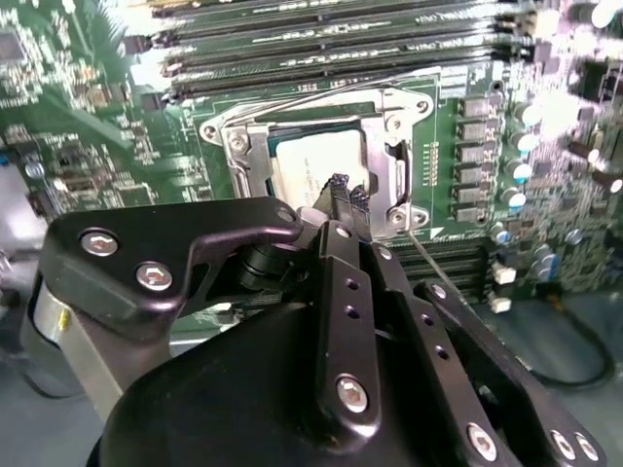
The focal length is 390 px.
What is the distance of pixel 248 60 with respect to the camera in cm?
15.6

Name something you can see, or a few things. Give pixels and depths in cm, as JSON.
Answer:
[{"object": "locking levers", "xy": [433, 264], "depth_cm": 20.5}, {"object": "cpu cover", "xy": [321, 111], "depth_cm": 16.7}]

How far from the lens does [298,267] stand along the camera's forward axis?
0.113 metres

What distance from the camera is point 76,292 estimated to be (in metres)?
0.068

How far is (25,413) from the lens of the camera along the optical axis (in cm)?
20.2

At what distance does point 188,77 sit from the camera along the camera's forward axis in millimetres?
157

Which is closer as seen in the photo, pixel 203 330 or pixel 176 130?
pixel 176 130

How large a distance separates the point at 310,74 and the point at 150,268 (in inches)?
4.59

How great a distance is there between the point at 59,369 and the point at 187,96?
120 mm

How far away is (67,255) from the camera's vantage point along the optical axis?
66mm

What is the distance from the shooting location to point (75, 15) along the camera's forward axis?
0.491 ft

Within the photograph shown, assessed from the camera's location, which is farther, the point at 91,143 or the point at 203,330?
the point at 203,330

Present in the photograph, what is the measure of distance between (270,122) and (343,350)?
122mm

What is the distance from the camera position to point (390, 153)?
0.581ft

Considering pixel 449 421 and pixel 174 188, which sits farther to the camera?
pixel 174 188

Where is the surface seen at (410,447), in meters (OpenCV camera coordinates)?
(0.017, 0.037, 0.066)

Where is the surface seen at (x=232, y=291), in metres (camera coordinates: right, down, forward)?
(-0.021, 0.016, 0.105)

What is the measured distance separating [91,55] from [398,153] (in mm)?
137
